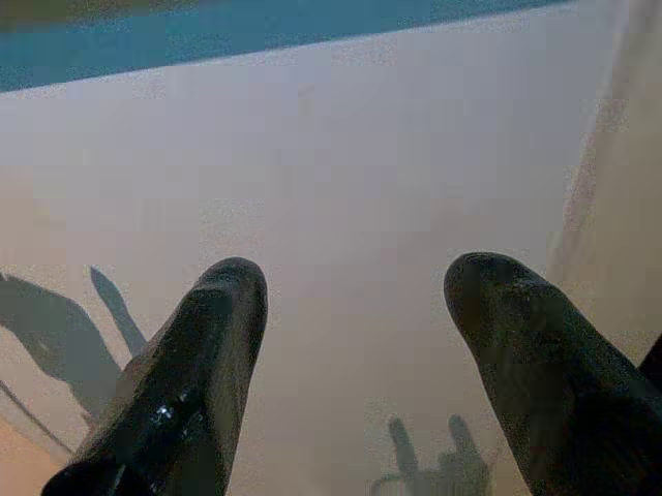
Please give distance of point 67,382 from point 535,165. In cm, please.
46.0

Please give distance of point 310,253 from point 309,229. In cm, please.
2.1

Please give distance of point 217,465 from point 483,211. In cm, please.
24.3

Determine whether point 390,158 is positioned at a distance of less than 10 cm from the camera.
No

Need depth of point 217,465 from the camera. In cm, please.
6.7

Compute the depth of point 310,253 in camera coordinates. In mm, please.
296

